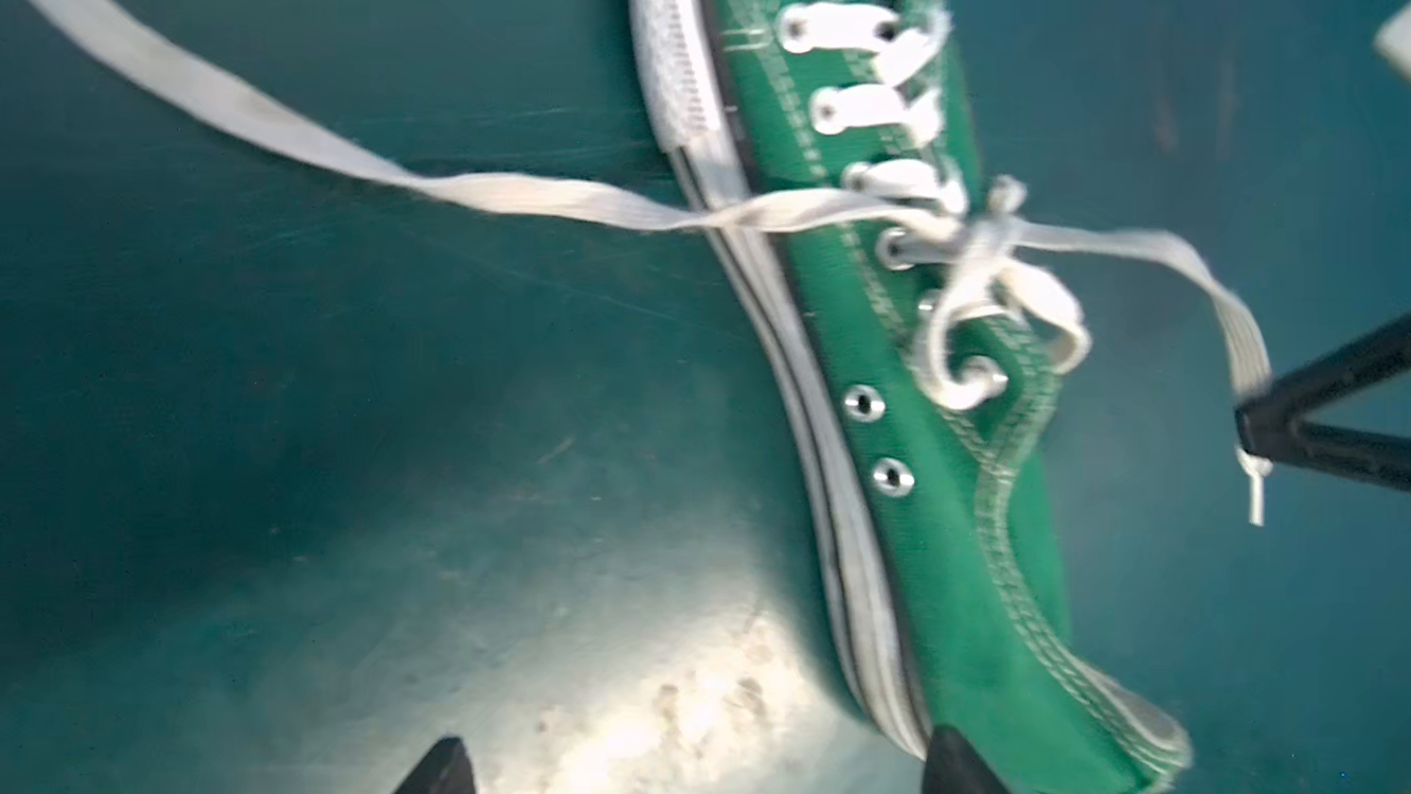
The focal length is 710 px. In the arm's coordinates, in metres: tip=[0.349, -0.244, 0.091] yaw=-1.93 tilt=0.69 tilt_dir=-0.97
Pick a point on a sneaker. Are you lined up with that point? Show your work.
Sneaker: at (924, 338)
Spot straight below the gripper: (537, 598)
Error right in the image ≈ 0.069 m
Error up in the image ≈ 0.055 m
Image right, in the arm's axes = (cos(yaw), sin(yaw)) = (cos(-1.93), sin(-1.93)) = (-0.352, -0.936)
Image up, in the arm's axes = (-sin(yaw), cos(yaw)) = (0.936, -0.352)
Move = error right × image right + error up × image up = 0.069 × (-0.352, -0.936) + 0.055 × (0.936, -0.352) = (0.027, -0.084) m
Target = tip + move = (0.349, -0.244) + (0.027, -0.084) = (0.376, -0.328) m
Distance to move = √(0.027² + (-0.084)²) = 0.088 m
Lined up (within 0.02 m)? 0.088 ≥ 0.02, so no
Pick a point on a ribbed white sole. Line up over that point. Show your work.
Ribbed white sole: at (677, 65)
Spot straight below the gripper: (537, 598)
Error right in the image ≈ 0.024 m
Error up in the image ≈ 0.115 m
Image right, in the arm's axes = (cos(yaw), sin(yaw)) = (cos(-1.93), sin(-1.93)) = (-0.352, -0.936)
Image up, in the arm's axes = (-sin(yaw), cos(yaw)) = (0.936, -0.352)
Move = error right × image right + error up × image up = 0.024 × (-0.352, -0.936) + 0.115 × (0.936, -0.352) = (0.099, -0.063) m
Target = tip + move = (0.349, -0.244) + (0.099, -0.063) = (0.448, -0.307) m
Distance to move = √(0.099² + (-0.063)²) = 0.117 m
Already lined up (within 0.02 m)? 0.117 ≥ 0.02, so no
